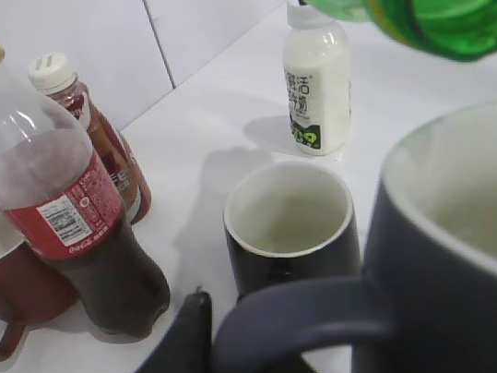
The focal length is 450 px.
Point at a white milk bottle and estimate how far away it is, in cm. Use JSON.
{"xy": [315, 88], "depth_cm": 39.4}
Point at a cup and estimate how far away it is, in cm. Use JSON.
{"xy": [443, 277], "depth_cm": 7.1}
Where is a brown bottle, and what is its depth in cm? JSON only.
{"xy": [101, 138], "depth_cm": 37.5}
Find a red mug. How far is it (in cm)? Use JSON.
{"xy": [5, 277], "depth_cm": 32.2}
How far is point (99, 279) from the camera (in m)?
0.286
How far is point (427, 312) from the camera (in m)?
0.074
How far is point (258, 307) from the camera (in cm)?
8.0
